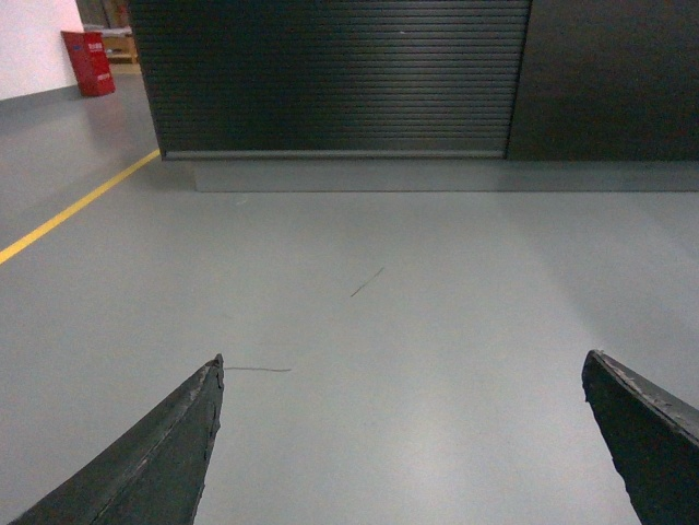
The distance between the lens and point (169, 451) is 0.08 m.
Of the pair point (627, 396) and point (496, 27), the one farther out is point (496, 27).
The z-distance from the camera to point (507, 128) is 1.61 m.
The distance from the camera to point (152, 32) is 1.48 m.
